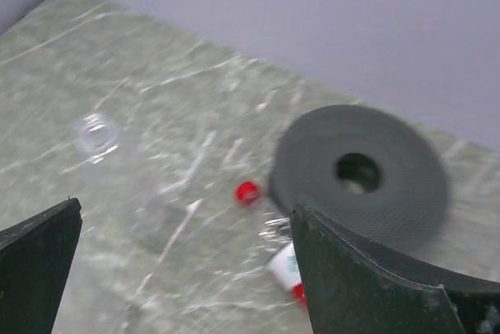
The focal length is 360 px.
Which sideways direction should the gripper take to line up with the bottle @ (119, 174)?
left
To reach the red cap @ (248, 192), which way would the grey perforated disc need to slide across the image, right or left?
left
